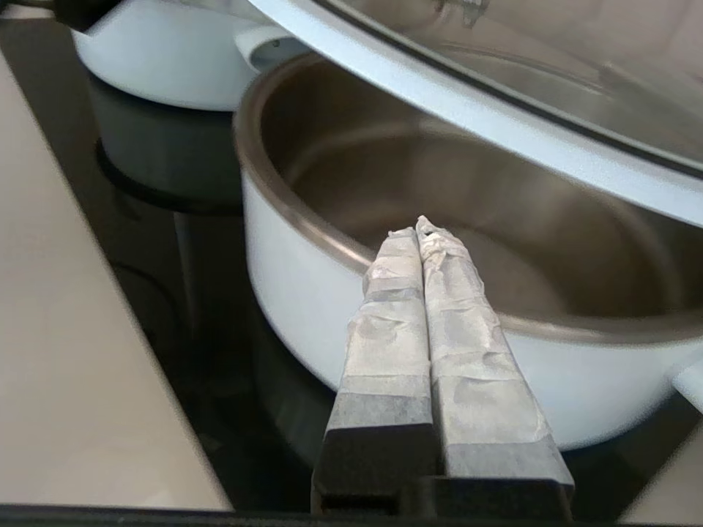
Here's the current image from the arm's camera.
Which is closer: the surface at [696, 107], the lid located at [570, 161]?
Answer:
the lid located at [570, 161]
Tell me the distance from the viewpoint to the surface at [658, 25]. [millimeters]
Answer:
approx. 383mm
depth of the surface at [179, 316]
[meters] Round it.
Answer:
approx. 0.30m
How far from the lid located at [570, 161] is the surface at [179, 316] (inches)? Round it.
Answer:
approx. 10in
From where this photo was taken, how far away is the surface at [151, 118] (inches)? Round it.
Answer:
approx. 19in
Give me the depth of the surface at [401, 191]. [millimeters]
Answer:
approx. 394mm
